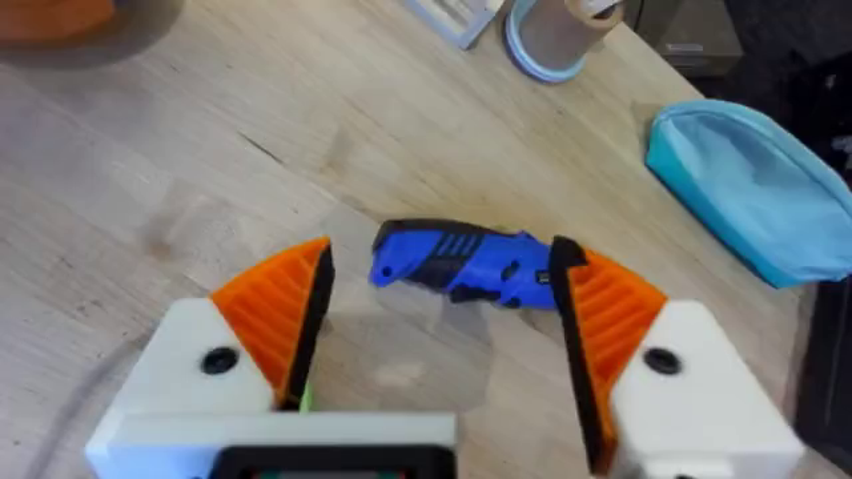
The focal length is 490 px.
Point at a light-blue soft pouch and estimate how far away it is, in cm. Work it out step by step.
Location: (752, 186)
Opposite edges: (715, 236), (800, 141)
Apparent size = sqrt((800 - 715)^2 + (236 - 141)^2) = 127 px
Physical size: about 10.8 cm
Distance = focal length * physical size / apparent size = 490 * 10.8 / 127 = 41.7 cm
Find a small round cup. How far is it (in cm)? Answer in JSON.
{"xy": [553, 32], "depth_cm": 37.6}
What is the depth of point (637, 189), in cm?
43.9
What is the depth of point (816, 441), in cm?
45.1
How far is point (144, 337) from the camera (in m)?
0.266
